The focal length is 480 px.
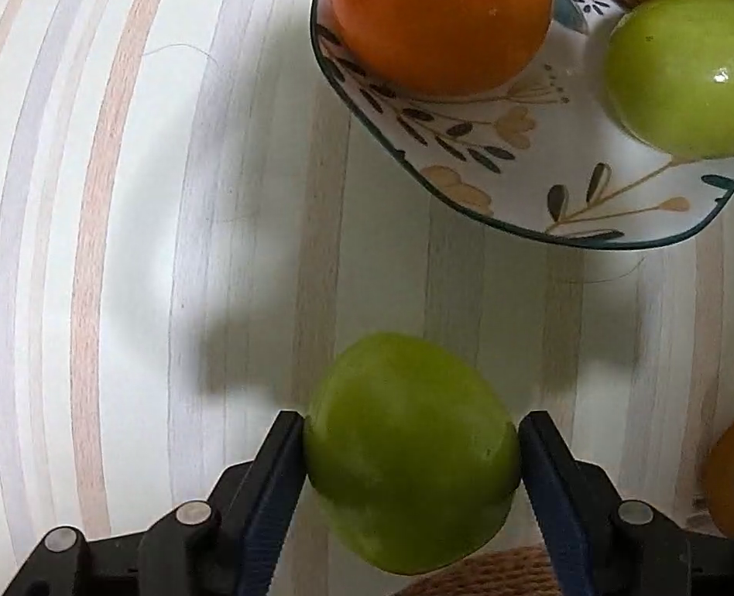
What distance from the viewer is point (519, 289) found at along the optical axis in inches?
5.69

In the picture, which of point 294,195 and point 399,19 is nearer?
point 399,19

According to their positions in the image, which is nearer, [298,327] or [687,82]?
[687,82]

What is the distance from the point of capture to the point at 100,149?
0.145 metres

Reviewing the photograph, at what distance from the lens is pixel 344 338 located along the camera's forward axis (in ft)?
0.471

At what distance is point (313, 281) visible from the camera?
0.144m

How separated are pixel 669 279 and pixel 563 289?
0.044 meters

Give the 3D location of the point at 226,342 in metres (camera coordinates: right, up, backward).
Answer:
(-0.044, -0.014, -0.143)

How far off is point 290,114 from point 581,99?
97mm

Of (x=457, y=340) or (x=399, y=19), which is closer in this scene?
(x=399, y=19)

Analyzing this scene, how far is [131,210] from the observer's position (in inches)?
5.68

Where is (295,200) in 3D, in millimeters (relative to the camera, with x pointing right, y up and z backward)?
(-23, 30, -145)

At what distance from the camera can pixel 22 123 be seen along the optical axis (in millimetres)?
145

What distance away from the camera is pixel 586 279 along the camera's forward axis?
145mm

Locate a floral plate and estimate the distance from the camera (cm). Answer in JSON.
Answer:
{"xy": [485, 159], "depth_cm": 13.2}

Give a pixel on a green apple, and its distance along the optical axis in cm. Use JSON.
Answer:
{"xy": [408, 457], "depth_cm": 9.4}

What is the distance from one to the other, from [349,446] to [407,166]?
68mm

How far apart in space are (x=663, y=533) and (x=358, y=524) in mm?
65

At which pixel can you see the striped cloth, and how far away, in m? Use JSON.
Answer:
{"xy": [98, 159], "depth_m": 0.145}

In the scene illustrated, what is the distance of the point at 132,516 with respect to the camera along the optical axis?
14.2 centimetres
